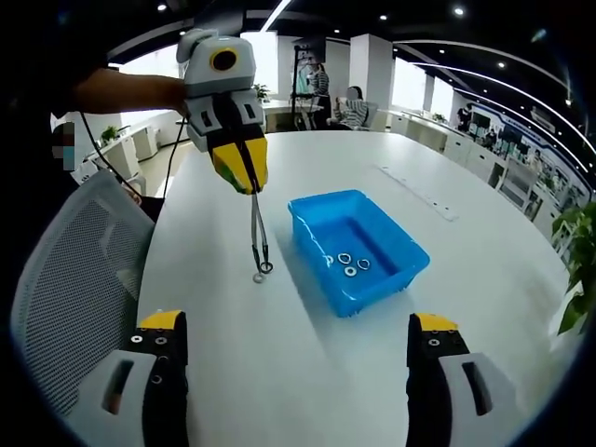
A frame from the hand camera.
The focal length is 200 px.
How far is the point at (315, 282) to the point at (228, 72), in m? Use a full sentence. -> Measured point to point, the point at (315, 282) and the point at (228, 72) are 0.256 m apart.
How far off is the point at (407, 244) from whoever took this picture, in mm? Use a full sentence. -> The range from the camera to the point at (407, 244) is 219 mm.
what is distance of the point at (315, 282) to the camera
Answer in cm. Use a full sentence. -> The z-distance from the camera to the point at (315, 282) is 23.1 cm.
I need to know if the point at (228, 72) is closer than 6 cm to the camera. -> No.
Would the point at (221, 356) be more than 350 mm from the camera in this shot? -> No.
